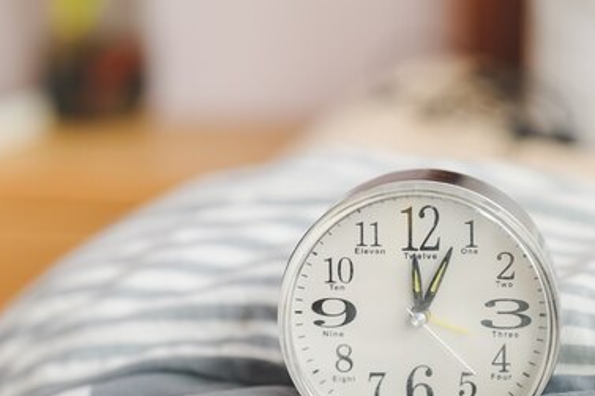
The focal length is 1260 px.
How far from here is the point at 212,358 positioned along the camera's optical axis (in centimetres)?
72

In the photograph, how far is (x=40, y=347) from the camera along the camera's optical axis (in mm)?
780

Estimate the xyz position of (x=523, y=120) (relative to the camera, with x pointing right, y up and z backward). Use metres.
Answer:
(0.25, 0.09, -1.41)

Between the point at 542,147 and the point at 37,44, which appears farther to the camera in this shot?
the point at 37,44

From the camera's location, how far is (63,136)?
1750 millimetres

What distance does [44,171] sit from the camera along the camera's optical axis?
156 cm

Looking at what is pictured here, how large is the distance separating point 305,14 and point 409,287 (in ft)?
4.06

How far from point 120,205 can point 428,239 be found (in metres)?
0.87

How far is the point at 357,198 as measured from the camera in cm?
65

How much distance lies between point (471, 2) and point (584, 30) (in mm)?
479

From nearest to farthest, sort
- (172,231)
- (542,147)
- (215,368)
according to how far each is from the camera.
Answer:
(215,368) < (172,231) < (542,147)

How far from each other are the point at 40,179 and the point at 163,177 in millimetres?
151

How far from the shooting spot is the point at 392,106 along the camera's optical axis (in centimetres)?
152

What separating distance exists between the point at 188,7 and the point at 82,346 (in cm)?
120

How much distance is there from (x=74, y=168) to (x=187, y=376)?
88 centimetres

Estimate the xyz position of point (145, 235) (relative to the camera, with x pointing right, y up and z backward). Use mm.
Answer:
(-108, -27, -893)

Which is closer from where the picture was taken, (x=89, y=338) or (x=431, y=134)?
(x=89, y=338)

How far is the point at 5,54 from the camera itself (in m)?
1.97

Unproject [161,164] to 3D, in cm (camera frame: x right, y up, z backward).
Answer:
(-17, 4, -158)

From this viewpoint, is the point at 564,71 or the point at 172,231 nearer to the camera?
the point at 172,231

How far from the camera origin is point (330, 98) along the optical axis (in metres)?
1.87

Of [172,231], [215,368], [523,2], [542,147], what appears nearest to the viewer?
[215,368]

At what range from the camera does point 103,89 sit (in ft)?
5.98
